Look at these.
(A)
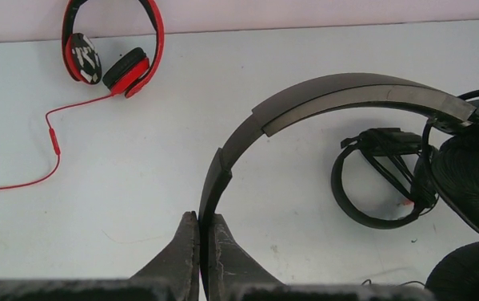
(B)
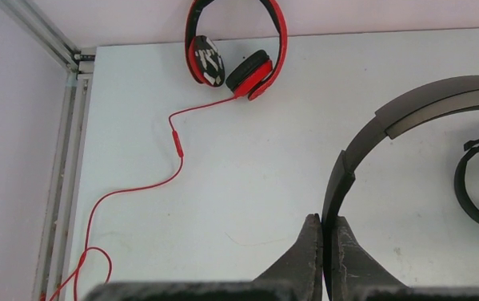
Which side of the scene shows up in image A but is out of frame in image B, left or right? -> Right
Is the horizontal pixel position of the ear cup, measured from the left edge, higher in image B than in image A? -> Yes
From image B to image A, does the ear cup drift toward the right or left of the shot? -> Left
